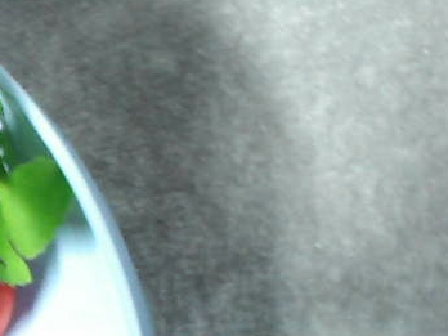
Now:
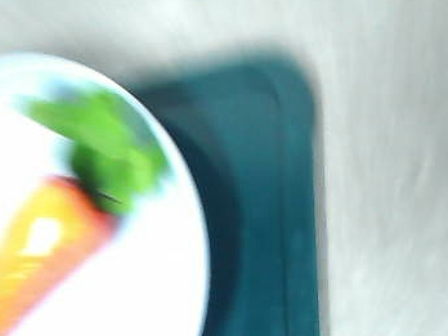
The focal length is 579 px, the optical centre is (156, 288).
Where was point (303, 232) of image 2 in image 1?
out of view
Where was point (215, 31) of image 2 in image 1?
out of view
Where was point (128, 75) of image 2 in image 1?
out of view
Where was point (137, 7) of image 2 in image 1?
out of view
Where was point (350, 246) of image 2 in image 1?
out of view
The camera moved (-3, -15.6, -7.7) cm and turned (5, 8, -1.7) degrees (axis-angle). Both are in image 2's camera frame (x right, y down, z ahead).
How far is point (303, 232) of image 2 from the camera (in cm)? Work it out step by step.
Same point in image 1: out of view, so can't triangulate
Depth ~ 23.1 cm
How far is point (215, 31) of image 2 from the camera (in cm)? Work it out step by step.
Same point in image 1: out of view, so can't triangulate
Depth ~ 25.2 cm
